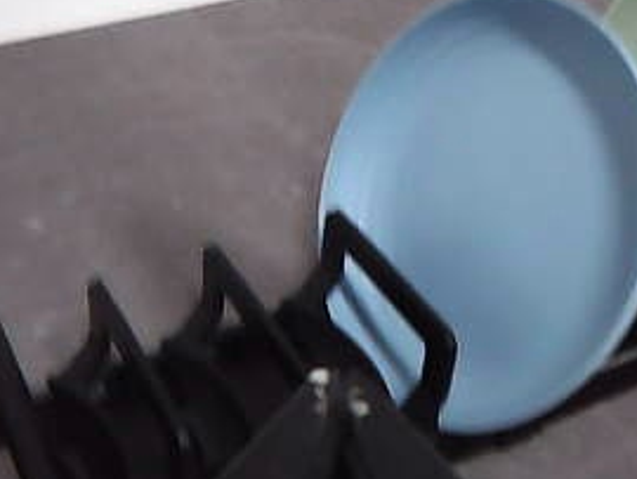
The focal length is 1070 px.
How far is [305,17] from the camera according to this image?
861mm

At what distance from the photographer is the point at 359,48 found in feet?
2.68

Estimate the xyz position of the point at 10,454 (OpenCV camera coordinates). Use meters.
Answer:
(-0.139, 0.097, 0.493)

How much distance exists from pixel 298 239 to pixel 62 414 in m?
0.19

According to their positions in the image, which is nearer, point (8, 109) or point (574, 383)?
point (574, 383)

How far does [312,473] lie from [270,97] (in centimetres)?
66.2

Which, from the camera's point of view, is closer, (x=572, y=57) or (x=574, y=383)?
(x=574, y=383)

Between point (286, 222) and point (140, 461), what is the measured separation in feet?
0.71

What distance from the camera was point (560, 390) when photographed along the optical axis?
434 mm

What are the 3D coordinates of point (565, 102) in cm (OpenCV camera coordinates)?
(11.1, -6.2, 47.7)

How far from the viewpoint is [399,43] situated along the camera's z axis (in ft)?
1.74

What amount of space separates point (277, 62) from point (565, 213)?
1.231ft

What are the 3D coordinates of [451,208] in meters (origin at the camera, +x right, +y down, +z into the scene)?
(0.066, -0.015, 0.525)

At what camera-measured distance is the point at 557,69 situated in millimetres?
481

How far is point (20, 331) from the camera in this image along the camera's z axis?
1.831ft

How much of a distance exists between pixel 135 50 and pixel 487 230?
394 millimetres

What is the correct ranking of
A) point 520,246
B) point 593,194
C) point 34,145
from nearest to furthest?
1. point 593,194
2. point 520,246
3. point 34,145

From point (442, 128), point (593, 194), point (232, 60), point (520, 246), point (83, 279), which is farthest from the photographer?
point (232, 60)

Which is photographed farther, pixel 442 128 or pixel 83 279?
pixel 83 279

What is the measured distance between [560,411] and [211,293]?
7.00 inches

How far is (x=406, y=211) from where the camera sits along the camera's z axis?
0.55m

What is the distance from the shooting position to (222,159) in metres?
0.69

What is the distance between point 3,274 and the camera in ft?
1.95
